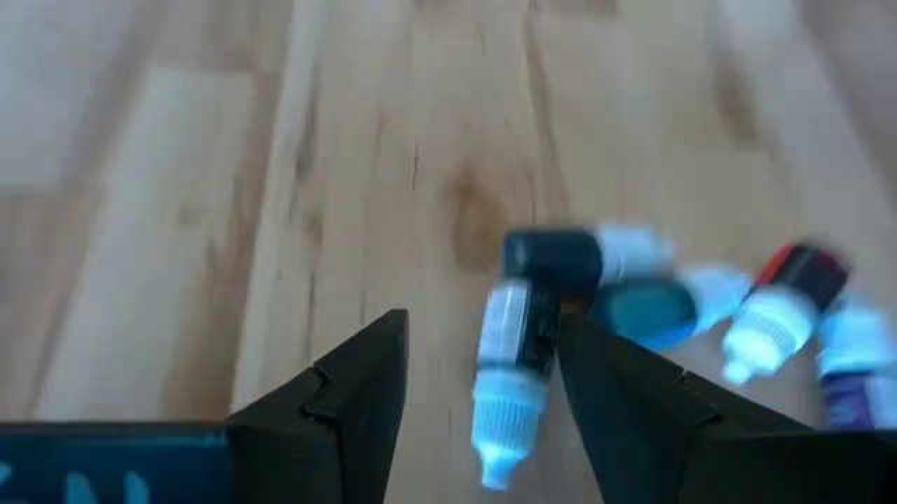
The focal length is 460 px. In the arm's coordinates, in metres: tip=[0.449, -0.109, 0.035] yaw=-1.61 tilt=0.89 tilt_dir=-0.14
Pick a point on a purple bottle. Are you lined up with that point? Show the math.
Purple bottle: pixel (858, 356)
Going straight down, the gripper lands at: (485, 349)
Offset right in the picture ≈ 0.110 m
Offset up in the picture ≈ 0.002 m
Picture right, in the arm's axes = (cos(yaw), sin(yaw)) = (cos(-1.61), sin(-1.61)) = (-0.039, -0.999)
Picture up, in the arm's axes = (-sin(yaw), cos(yaw)) = (0.999, -0.039)
Move = offset right × picture right + offset up × picture up = 0.110 × (-0.039, -0.999) + 0.002 × (0.999, -0.039) = (-0.002, -0.110) m
Target = tip + move = (0.449, -0.109) + (-0.002, -0.110) = (0.447, -0.219) m
Length of the move = √((-0.002)² + (-0.110)²) = 0.110 m
Lined up (within 0.02 m)? 0.110 ≥ 0.02, so no
